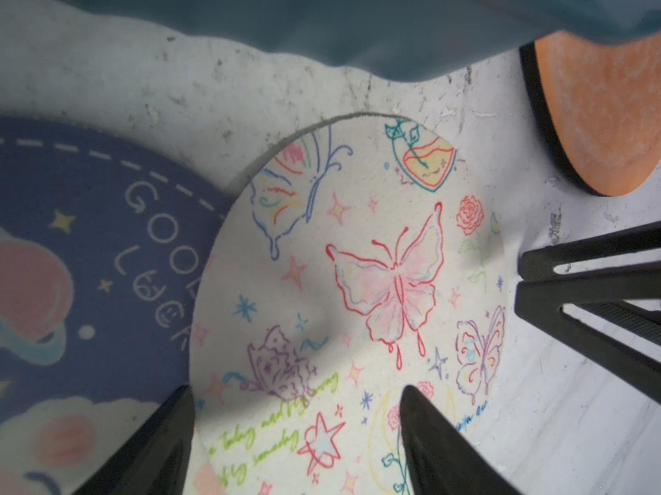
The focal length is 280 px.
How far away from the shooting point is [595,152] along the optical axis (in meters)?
0.193

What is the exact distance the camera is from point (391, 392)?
0.138 meters

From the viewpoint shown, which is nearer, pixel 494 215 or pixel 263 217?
pixel 263 217

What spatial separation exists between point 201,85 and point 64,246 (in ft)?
0.199

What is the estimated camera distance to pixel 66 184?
0.070 metres

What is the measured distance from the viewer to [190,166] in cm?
8.6

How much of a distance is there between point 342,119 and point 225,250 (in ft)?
0.215

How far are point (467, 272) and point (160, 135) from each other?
0.151 metres

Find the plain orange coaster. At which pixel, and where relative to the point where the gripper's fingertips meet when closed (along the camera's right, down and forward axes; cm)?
(607, 107), offset (18.3, -13.3, 9.9)

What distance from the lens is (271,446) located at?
0.360ft

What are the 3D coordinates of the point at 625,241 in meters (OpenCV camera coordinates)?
(0.130, -0.003, 0.137)

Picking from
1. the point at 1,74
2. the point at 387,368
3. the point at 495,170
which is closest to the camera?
the point at 1,74

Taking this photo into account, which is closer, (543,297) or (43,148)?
(43,148)

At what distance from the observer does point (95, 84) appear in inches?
2.81

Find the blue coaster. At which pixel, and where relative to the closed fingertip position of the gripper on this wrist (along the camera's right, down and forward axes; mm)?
[19, 257], offset (-75, -47, -28)

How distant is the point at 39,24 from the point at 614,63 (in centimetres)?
28.9

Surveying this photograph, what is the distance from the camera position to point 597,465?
262mm

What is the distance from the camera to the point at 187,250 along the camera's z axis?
8.7 cm

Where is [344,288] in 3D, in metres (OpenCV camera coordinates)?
(0.005, 0.016, 0.119)

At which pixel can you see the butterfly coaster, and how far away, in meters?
[362,278], 0.122 meters
